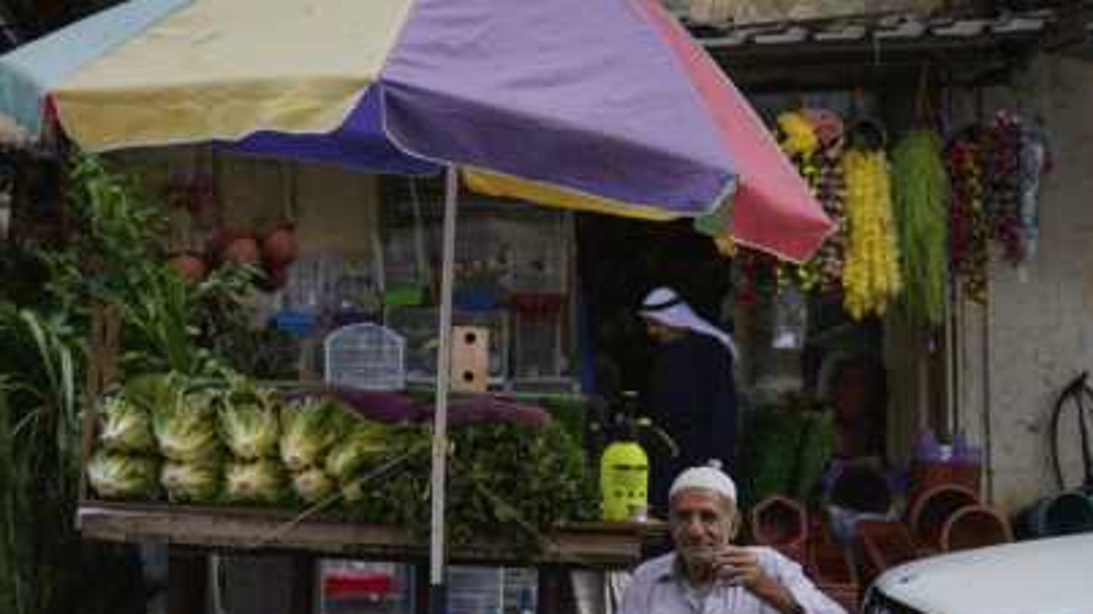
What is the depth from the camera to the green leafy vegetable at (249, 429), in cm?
559.8
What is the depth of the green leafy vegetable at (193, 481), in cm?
560.2
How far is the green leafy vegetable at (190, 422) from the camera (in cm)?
561.7
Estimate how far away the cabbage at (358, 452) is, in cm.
551.6
